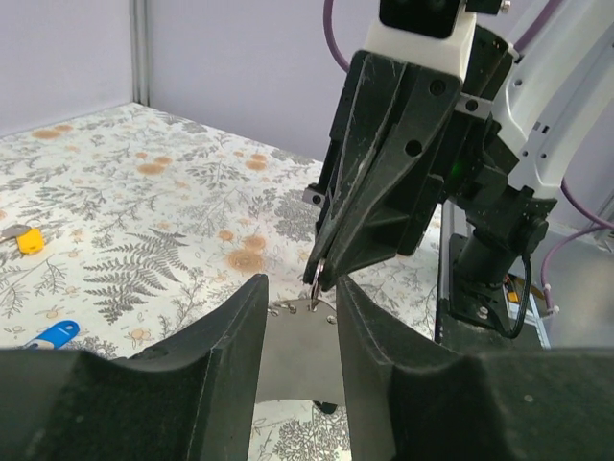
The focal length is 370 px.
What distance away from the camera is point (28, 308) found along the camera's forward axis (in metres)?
0.334

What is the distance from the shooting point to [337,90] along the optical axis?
0.742 m

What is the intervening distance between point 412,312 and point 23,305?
0.394m

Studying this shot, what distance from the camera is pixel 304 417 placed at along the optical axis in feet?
0.993

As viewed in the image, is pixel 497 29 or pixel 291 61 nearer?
pixel 497 29

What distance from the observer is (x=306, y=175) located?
692 mm

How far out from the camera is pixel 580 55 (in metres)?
0.305

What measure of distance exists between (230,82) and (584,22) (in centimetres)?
66.5

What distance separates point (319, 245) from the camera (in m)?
0.160

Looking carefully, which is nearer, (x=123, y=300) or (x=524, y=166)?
(x=123, y=300)

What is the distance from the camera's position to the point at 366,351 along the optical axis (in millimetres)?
78

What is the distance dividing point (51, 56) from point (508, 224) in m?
0.776

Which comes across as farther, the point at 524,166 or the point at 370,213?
the point at 524,166

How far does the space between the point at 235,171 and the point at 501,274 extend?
44.1 cm

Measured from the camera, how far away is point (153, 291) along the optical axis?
1.252ft

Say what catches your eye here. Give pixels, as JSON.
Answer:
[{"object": "flat grey strap", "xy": [297, 351]}]

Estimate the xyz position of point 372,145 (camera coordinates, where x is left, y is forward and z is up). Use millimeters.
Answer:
(-31, 181, 44)

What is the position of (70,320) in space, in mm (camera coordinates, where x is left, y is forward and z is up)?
(214, 331, -76)
